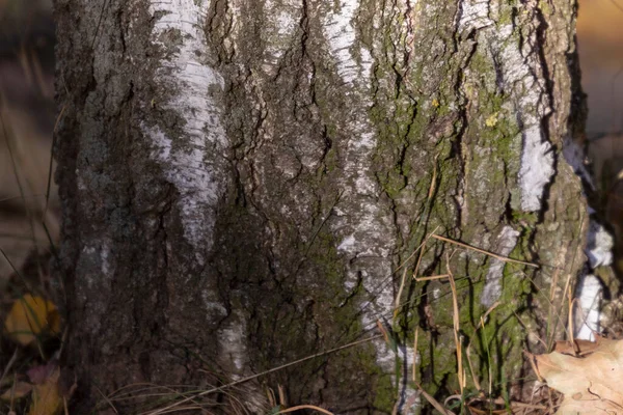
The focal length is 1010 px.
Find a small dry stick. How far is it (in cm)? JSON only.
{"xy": [456, 326], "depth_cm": 71.4}
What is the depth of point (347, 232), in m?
0.718
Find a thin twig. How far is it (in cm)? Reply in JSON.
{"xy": [485, 252], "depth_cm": 72.5}
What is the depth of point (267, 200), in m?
0.717
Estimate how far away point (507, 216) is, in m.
0.733
